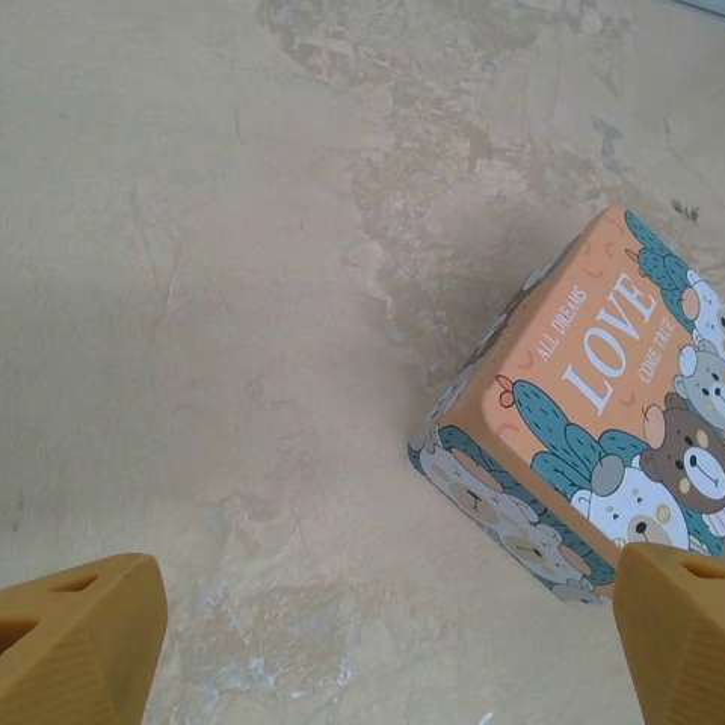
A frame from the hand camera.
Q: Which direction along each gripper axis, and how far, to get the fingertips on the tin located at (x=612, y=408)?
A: 103mm to the right, then 64mm down, then 158mm forward
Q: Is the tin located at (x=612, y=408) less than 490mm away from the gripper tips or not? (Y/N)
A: Y
